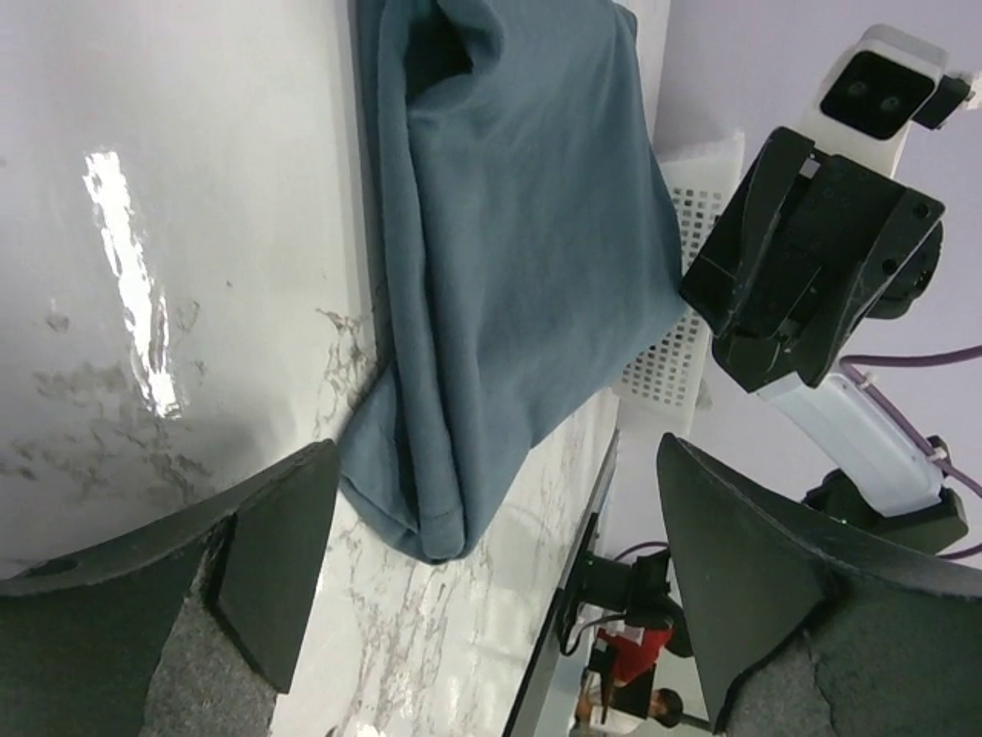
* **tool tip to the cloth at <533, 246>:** 11.2 centimetres
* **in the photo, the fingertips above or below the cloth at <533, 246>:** below
